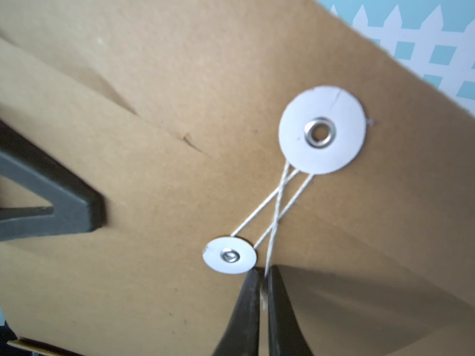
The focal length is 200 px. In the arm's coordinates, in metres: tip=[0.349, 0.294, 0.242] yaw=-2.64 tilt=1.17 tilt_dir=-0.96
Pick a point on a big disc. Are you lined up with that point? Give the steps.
Big disc: at (322, 129)
Going straight down, the gripper lands at: (263, 285)
Offset right in the picture ≈ 0.033 m
Offset up in the picture ≈ 0.025 m
Picture right, in the arm's axes = (cos(yaw), sin(yaw)) = (cos(-2.64), sin(-2.64)) = (-0.877, -0.481)
Picture up, in the arm's axes = (-sin(yaw), cos(yaw)) = (0.481, -0.877)
Move = offset right × picture right + offset up × picture up = 0.033 × (-0.877, -0.481) + 0.025 × (0.481, -0.877) = (-0.017, -0.038) m
Target = tip + move = (0.349, 0.294) + (-0.017, -0.038) = (0.332, 0.256) m
Distance to move = √((-0.017)² + (-0.038)²) = 0.042 m
Lined up (within 0.02 m)? 0.042 ≥ 0.02, so no
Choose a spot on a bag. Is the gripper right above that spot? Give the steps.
Bag: at (166, 184)
Going straight down, the gripper lands at: (263, 285)
Offset right in the picture ≈ -0.024 m
Offset up in the picture ≈ 0.022 m
Picture right, in the arm's axes = (cos(yaw), sin(yaw)) = (cos(-2.64), sin(-2.64)) = (-0.877, -0.481)
Picture up, in the arm's axes = (-sin(yaw), cos(yaw)) = (0.481, -0.877)
Move = offset right × picture right + offset up × picture up = -0.024 × (-0.877, -0.481) + 0.022 × (0.481, -0.877) = (0.032, -0.008) m
Target = tip + move = (0.349, 0.294) + (0.032, -0.008) = (0.381, 0.286) m
Distance to move = √(0.032² + (-0.008)²) = 0.033 m
Lined up (within 0.02 m)? 0.033 ≥ 0.02, so no
